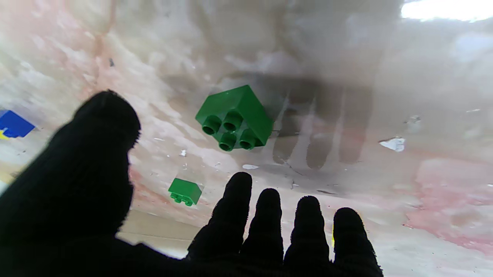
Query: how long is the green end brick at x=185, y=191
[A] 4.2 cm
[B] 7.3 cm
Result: A
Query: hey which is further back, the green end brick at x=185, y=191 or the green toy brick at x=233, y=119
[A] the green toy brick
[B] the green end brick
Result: B
